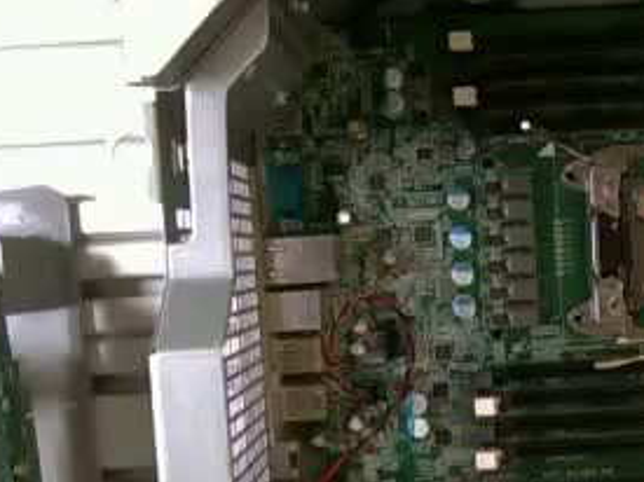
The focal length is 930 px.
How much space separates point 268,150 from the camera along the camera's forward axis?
1.164ft

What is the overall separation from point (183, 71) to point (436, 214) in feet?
0.49

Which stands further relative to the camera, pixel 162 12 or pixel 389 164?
pixel 389 164

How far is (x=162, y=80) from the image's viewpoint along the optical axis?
0.732 feet

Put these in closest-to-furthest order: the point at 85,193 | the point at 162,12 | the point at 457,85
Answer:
the point at 162,12, the point at 457,85, the point at 85,193

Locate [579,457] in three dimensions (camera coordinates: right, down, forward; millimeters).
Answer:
(100, 84, 344)

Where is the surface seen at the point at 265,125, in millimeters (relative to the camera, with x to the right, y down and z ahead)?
(-19, -41, 339)

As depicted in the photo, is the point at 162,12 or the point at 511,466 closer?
the point at 162,12

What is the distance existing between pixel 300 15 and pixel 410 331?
13.3cm

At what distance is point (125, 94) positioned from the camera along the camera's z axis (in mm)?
393

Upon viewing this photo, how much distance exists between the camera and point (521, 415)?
0.34m

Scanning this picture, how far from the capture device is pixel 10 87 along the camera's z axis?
399mm

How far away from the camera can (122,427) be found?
1.283 feet

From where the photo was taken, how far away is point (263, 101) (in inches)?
10.77

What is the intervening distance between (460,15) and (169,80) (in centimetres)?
16.0

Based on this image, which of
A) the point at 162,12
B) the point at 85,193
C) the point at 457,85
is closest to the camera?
the point at 162,12

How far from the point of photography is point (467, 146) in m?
0.35

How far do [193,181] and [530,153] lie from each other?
165mm

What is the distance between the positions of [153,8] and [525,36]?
175mm

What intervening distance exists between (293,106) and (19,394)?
152 millimetres

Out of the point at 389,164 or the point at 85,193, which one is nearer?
the point at 389,164

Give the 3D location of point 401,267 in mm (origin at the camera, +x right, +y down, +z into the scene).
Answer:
(31, 11, 355)

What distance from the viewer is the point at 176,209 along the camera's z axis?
22.9 cm
